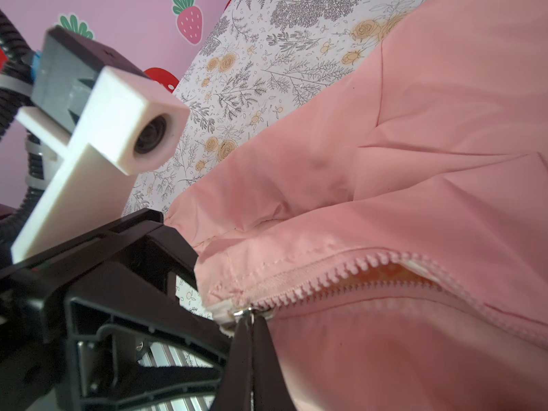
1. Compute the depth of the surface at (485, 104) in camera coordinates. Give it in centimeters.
roughly 19.6 centimeters
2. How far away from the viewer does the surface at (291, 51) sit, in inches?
roughly 14.0 inches
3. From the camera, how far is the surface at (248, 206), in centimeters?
roughly 29.0 centimeters
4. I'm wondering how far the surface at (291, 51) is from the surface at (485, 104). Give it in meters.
roughly 0.259 meters
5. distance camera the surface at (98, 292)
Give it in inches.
roughly 3.2 inches
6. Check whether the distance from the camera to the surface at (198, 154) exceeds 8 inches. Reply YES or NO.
YES
